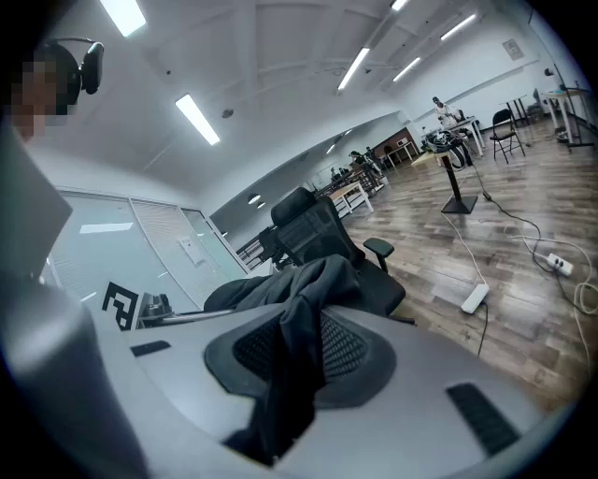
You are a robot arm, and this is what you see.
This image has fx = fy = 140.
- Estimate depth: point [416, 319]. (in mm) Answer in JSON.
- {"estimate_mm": 704}
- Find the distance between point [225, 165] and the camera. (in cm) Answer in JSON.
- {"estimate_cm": 291.5}
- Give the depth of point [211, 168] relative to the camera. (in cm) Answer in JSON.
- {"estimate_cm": 281.3}
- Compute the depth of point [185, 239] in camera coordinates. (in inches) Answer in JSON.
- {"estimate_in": 71.2}
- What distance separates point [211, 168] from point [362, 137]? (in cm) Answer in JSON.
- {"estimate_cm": 544.2}
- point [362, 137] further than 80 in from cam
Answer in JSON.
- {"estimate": true}
